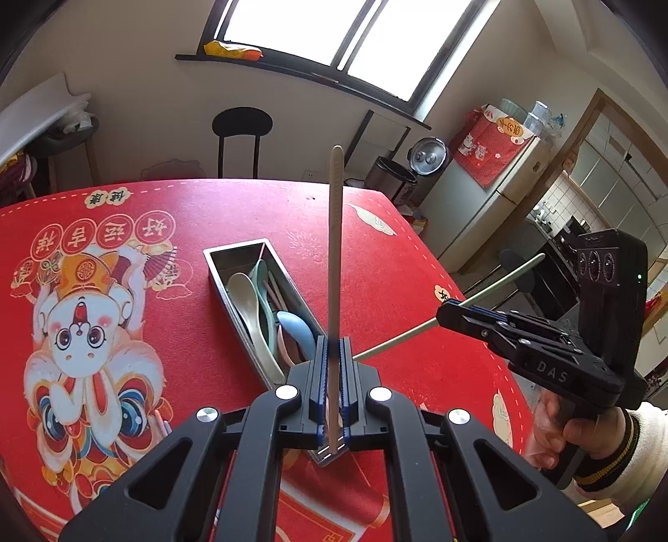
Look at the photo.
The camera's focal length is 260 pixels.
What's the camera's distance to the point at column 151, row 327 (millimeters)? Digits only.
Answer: 248
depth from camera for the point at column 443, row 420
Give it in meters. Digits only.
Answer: 0.068
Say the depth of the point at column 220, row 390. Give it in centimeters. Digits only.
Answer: 24.3
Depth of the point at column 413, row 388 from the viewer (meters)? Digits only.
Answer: 0.345
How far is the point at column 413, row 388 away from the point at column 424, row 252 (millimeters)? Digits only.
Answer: 368
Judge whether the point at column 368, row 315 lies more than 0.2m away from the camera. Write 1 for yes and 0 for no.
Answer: 1
